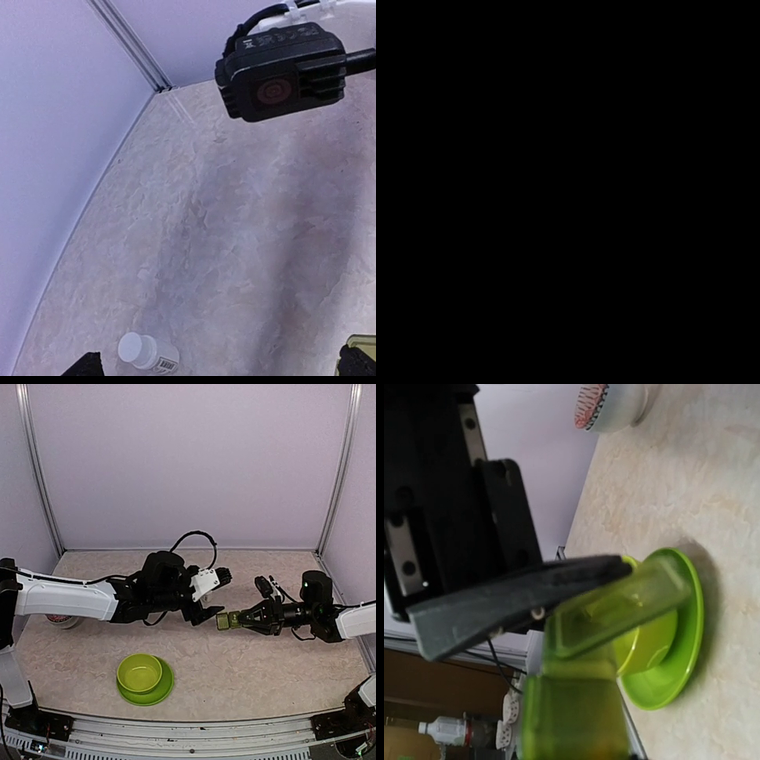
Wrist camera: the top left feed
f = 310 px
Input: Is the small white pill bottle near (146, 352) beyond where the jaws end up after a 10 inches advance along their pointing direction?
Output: Nope
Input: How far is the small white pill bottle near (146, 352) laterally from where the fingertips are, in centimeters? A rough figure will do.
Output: Left 6 centimeters
